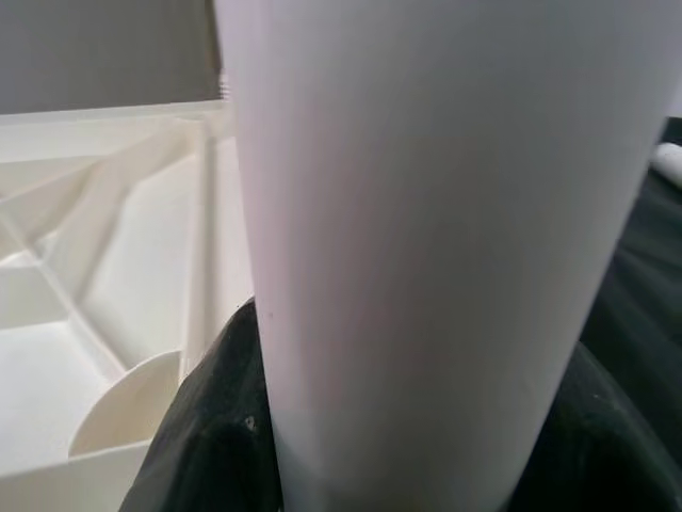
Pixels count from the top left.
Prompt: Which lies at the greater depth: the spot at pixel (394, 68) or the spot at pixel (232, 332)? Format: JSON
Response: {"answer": "spot at pixel (232, 332)"}

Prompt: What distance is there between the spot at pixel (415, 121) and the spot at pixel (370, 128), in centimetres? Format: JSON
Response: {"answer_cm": 0.5}

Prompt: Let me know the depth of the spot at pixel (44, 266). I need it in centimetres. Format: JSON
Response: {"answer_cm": 24.1}

